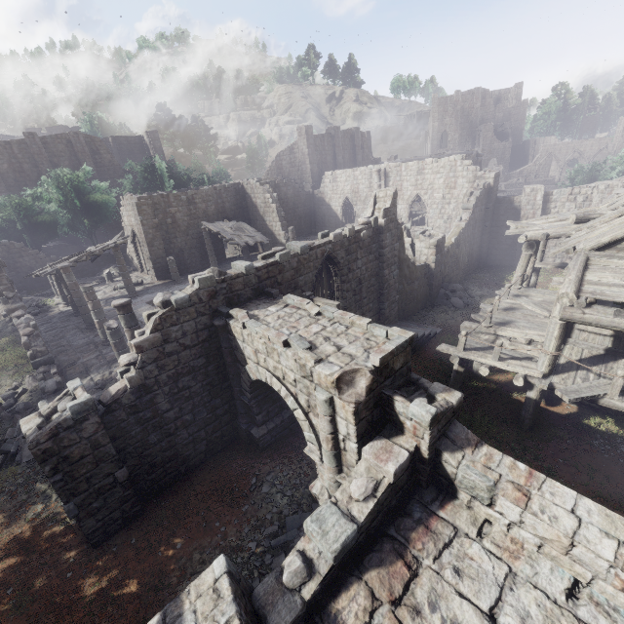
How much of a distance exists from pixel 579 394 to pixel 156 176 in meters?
43.2

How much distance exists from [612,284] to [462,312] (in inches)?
428

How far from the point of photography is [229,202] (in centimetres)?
3041

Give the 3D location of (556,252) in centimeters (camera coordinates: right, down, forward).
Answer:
(827, -203, 1056)

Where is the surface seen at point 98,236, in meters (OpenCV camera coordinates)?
(-29.00, -10.29, 42.47)

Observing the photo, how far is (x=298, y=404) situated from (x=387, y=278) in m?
10.1

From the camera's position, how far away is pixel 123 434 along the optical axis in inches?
333

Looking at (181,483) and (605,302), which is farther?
(605,302)

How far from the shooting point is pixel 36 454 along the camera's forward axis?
691 cm

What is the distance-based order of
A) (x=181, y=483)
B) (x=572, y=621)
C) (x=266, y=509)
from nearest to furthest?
1. (x=572, y=621)
2. (x=266, y=509)
3. (x=181, y=483)

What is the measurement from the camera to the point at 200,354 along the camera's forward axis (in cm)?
962

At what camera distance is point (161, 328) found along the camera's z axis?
8.62m

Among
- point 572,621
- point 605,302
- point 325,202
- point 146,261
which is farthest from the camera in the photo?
point 325,202

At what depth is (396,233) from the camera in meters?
15.8

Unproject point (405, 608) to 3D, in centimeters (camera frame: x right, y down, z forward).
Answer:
(149, 474, 498)

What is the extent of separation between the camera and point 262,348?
320 inches

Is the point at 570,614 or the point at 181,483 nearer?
the point at 570,614

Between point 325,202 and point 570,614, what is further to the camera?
point 325,202

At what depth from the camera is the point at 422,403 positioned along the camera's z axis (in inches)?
240

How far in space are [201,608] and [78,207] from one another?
133 ft

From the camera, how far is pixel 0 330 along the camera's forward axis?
21.6 meters

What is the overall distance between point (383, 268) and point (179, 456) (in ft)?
38.7

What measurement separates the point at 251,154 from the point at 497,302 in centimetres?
7897
